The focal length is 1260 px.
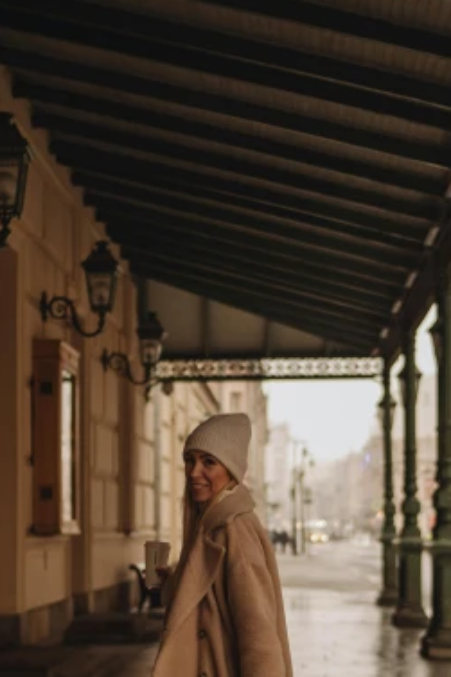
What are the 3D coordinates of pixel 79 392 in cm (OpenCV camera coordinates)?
(-161, 60, 1403)

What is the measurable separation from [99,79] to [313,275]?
19.5 feet

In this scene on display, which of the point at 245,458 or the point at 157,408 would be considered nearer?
the point at 245,458

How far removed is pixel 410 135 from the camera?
10093mm

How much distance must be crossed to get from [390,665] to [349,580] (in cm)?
1858

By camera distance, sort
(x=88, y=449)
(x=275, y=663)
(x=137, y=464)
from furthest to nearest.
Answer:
(x=137, y=464)
(x=88, y=449)
(x=275, y=663)

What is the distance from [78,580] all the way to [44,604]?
8.33ft

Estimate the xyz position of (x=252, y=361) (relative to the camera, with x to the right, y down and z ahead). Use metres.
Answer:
(0.44, 0.39, 20.82)

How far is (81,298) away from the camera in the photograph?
14255 mm

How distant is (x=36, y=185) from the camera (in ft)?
39.4

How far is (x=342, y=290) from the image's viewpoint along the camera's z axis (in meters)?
16.6

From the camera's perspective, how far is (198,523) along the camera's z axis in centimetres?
358

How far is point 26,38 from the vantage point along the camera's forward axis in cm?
1002

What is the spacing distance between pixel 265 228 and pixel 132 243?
128 inches

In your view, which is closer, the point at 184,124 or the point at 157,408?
the point at 184,124

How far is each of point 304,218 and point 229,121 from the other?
88.8 inches

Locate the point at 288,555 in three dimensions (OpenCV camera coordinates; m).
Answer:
(2.92, 10.09, 57.95)

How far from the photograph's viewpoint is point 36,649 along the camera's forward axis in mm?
10272

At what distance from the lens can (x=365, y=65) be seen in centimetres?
885

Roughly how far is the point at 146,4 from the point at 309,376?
1248 cm

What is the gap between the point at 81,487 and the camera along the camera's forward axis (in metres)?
14.0

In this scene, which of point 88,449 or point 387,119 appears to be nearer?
point 387,119

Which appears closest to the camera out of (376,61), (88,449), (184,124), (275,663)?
(275,663)
